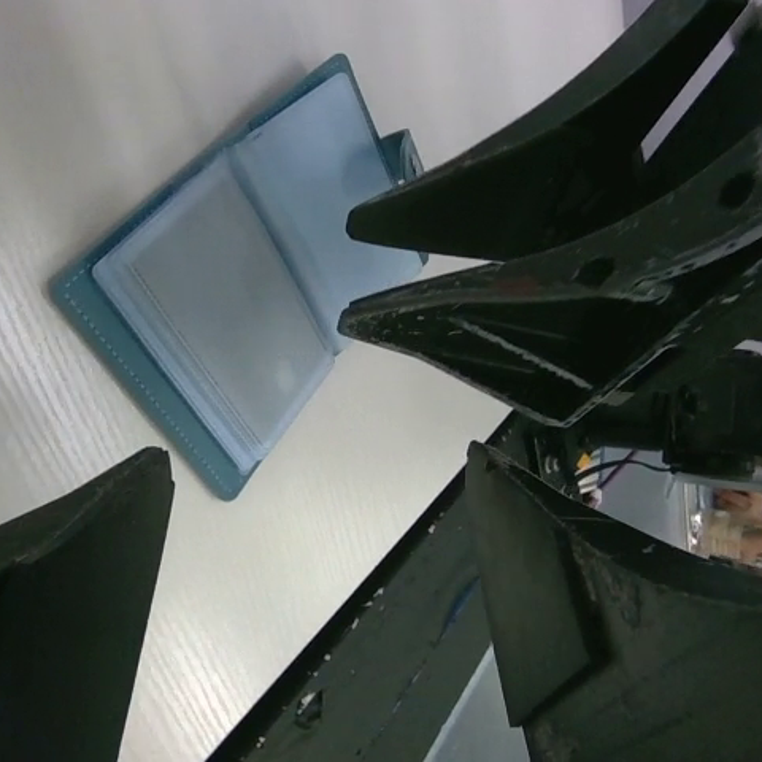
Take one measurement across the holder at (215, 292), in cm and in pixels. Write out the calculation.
True span ≈ 9.8 cm
Edges: (188, 167), (341, 350)
Span in the image = √((341 - 188)² + (350 - 167)²) = 239 px
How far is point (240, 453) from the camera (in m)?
0.231
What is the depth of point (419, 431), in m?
0.343
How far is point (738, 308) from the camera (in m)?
0.145
